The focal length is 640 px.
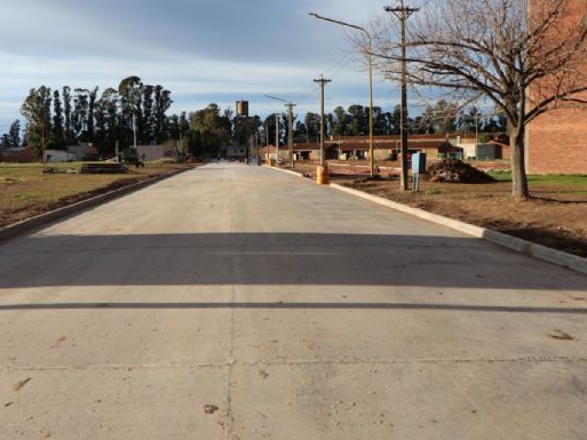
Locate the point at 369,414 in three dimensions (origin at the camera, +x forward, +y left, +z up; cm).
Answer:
(401, -47, -121)

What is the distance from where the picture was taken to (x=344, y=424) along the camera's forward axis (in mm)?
3865

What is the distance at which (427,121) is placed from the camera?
19.0 m

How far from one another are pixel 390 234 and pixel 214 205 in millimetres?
8052

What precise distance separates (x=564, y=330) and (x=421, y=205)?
510 inches

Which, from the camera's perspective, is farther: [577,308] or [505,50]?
[505,50]

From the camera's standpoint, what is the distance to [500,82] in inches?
663

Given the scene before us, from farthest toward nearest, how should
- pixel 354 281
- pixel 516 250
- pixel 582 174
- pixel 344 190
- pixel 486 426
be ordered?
pixel 582 174 → pixel 344 190 → pixel 516 250 → pixel 354 281 → pixel 486 426

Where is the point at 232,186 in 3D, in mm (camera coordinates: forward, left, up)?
(29997, 2854, 1558)

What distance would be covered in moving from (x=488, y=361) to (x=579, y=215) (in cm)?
1035

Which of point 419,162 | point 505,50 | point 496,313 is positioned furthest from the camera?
point 419,162

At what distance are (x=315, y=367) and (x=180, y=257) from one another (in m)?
5.17

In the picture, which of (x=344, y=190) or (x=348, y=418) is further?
(x=344, y=190)

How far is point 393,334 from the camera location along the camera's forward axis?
5.69m

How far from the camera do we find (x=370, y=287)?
24.9ft

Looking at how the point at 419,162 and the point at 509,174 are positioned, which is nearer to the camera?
the point at 419,162

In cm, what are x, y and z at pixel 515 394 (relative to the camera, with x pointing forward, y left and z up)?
(437, -148, -117)

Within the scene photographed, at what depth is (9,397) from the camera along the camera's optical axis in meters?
4.20

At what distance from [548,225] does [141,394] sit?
1072 cm

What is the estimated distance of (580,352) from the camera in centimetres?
530

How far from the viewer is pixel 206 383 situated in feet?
14.7

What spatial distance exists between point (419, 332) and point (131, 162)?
221 ft

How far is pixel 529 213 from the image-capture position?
598 inches
